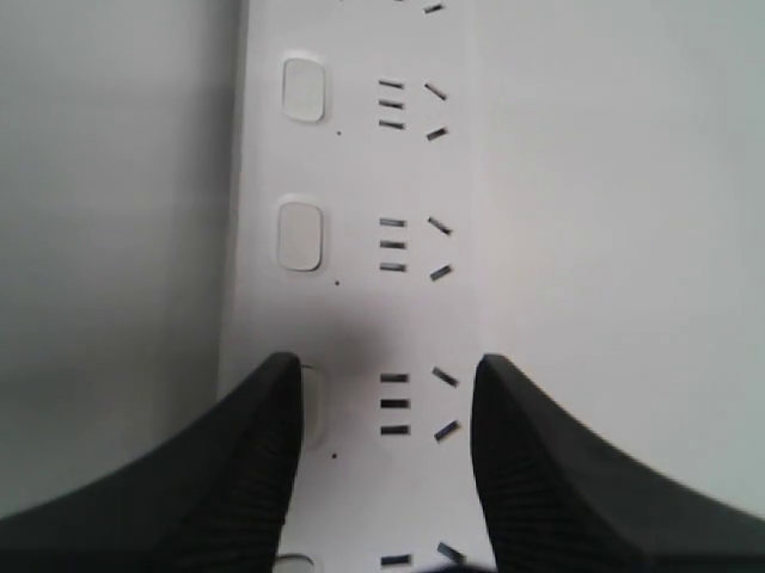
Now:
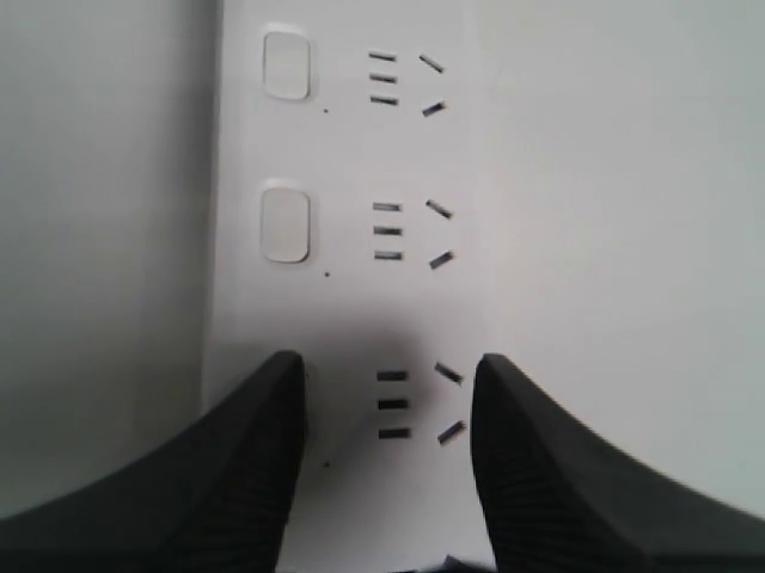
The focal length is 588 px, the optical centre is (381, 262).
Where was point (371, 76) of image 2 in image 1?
[380, 102]
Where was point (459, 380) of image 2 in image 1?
[455, 383]
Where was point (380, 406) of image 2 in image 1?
[382, 405]
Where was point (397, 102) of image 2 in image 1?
[403, 126]
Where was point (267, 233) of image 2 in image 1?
[283, 243]
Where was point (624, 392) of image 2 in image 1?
[606, 400]
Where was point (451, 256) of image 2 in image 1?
[449, 269]
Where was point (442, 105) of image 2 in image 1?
[445, 130]
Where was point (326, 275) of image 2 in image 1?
[336, 283]
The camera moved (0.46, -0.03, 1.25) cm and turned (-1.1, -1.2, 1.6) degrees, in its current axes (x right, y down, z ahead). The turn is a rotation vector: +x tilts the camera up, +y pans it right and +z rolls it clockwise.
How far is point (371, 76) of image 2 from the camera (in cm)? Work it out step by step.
Same point in image 1: (380, 102)
Lens distortion: small
Corrected for the turn = (380, 102) rotated by (1.1, 1.2, -1.6) degrees = (388, 90)
Shift in x = 388 − 371 = 17 px
Pixels from centre = 388 − 381 = 7 px
Depth = (focal length × move right − pixels from centre × move ahead) / shift = (588 × 0.46 − 7 × 1.25) / 17 = (270.48 − 8.75) / 17 = 261.73 / 17 = 15.4 cm
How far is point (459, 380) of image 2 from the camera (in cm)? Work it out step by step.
Same point in image 1: (455, 383)
Lens distortion: small
Corrected for the turn = (455, 383) rotated by (1.1, 1.2, -1.6) degrees = (470, 369)
Shift in x = 470 − 459 = 11 px
Pixels from centre = 470 − 381 = 89 px
Depth = (focal length × move right − pixels from centre × move ahead) / shift = (588 × 0.46 − 89 × 1.25) / 11 = (270.48 − 111.25) / 11 = 159.23 / 11 = 14.5 cm
